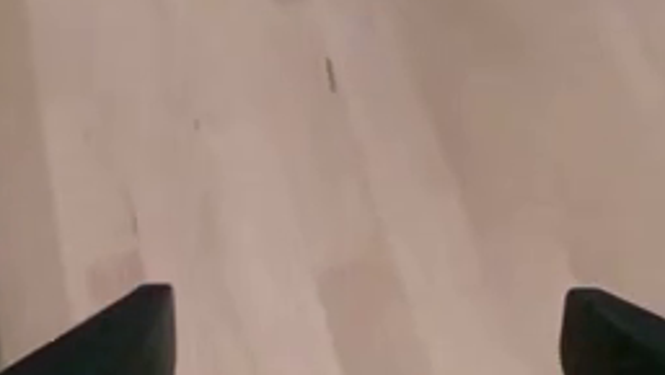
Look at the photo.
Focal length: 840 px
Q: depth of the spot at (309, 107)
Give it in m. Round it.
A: 0.52 metres
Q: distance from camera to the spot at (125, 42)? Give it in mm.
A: 550 millimetres
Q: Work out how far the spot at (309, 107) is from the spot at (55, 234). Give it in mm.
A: 172 millimetres
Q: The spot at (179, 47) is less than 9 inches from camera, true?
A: no
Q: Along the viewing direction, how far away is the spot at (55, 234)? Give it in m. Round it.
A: 0.50 metres
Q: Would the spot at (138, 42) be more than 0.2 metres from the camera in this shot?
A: yes
